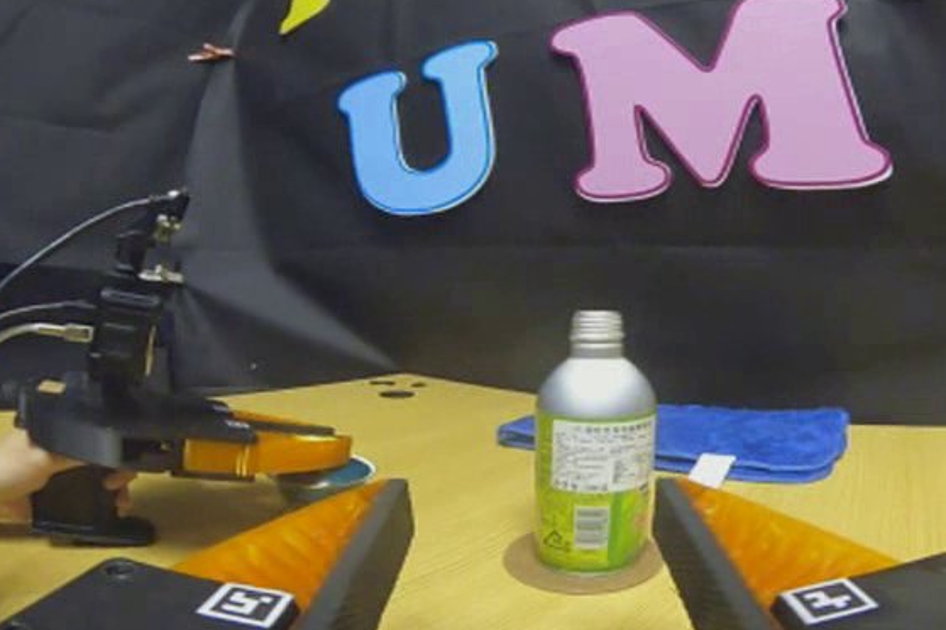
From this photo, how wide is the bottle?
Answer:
~61 millimeters.
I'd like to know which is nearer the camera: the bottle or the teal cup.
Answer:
The bottle.
